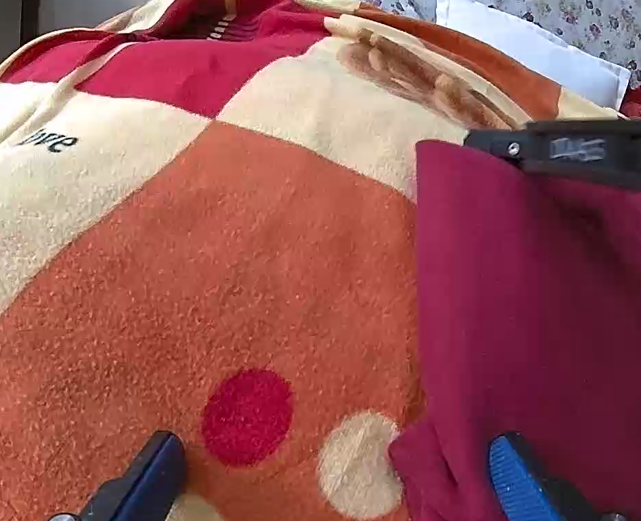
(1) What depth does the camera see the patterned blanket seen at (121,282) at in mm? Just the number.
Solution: 136
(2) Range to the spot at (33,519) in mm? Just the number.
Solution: 78
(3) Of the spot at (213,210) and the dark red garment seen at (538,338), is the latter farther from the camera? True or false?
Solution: False.
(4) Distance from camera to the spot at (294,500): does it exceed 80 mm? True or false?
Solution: True.
